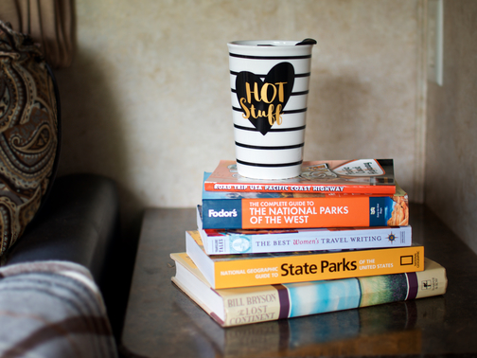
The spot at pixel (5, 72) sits 0.768 m from the camera.
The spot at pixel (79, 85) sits 1.044 m from the camera.
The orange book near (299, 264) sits 0.696 m from the camera.
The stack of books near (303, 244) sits 0.703 m from the camera.
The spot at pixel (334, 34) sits 1.006 m from the camera.
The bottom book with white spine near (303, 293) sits 0.682 m from the camera.
